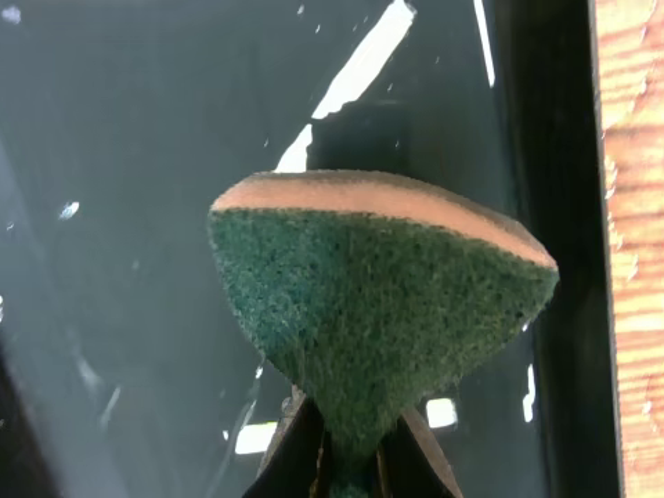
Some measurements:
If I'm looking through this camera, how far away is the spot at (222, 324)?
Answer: Roughly 145 mm from the viewpoint.
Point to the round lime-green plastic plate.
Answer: I can't find the round lime-green plastic plate in this picture.
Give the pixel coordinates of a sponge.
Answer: (379, 305)
